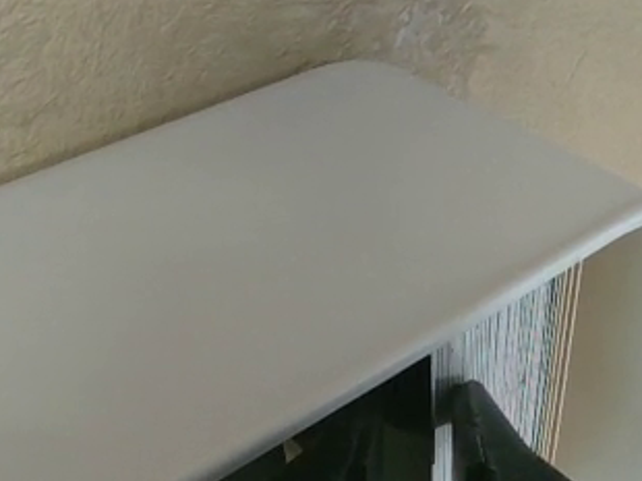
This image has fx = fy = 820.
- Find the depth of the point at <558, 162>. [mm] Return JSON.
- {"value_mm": 114}
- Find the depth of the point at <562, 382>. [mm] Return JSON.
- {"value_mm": 158}
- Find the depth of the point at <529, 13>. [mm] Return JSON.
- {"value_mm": 194}
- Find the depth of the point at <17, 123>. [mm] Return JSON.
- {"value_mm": 141}
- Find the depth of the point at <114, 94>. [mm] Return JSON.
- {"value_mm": 148}
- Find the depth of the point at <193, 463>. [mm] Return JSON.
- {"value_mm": 80}
